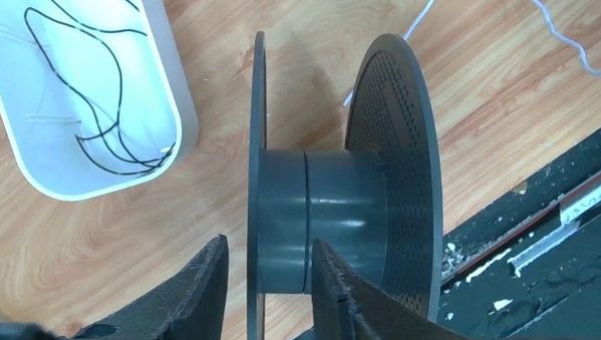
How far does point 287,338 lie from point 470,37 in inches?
10.87

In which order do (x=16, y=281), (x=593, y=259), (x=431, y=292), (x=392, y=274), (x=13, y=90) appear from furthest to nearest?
(x=593, y=259) → (x=16, y=281) → (x=13, y=90) → (x=392, y=274) → (x=431, y=292)

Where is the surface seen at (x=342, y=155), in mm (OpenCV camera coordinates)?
(21, -7, 220)

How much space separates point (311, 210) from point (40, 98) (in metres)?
0.21

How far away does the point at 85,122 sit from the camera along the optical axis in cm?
32.2

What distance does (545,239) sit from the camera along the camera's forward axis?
358 millimetres

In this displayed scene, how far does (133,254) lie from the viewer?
13.31 inches

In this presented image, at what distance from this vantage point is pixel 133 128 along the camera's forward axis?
0.33m

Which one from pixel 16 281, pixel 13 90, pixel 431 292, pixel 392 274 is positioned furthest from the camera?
pixel 16 281

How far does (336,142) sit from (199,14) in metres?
0.14

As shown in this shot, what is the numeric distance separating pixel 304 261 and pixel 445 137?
192 millimetres

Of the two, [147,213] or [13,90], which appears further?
[147,213]

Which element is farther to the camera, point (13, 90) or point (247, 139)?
point (247, 139)

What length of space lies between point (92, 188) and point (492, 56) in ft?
0.99

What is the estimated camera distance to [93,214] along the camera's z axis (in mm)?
333

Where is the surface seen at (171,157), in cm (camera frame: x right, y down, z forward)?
(-7.7, -0.7, 25.4)

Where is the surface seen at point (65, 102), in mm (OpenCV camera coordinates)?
(-176, -51, 317)

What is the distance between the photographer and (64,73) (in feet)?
1.05

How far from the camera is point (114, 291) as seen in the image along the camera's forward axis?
34.0 cm

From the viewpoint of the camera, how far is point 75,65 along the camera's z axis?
1.047 feet

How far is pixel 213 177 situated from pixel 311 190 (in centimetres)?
15.2

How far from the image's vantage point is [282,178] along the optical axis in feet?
0.67

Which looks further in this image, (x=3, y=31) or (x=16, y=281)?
(x=16, y=281)
